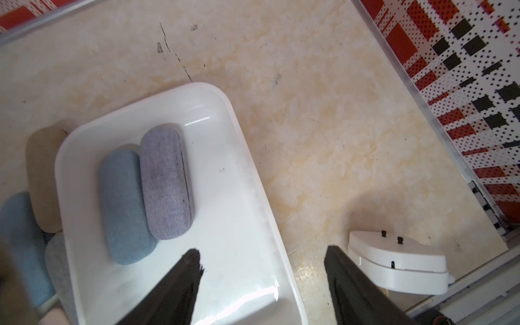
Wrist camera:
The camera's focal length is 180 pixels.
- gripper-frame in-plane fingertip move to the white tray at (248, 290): left: 1 in, down: 8 in
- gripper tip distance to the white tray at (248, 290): 9 in
